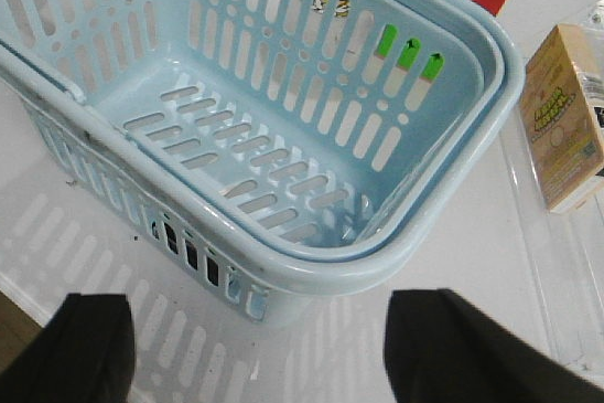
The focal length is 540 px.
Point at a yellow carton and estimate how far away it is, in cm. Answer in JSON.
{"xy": [563, 93], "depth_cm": 48.4}
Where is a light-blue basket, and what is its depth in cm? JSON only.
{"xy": [279, 102], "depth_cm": 48.8}
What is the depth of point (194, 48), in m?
0.517
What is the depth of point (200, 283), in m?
0.421
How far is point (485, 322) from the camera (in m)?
0.094
